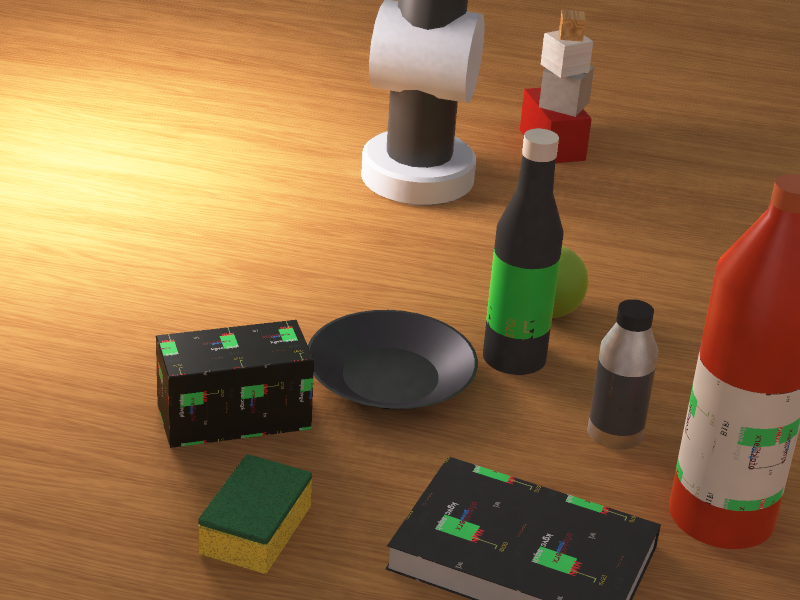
(1) Compare the plate with the block at x=566, y=55: which one is closer to the camera?
Solution: plate
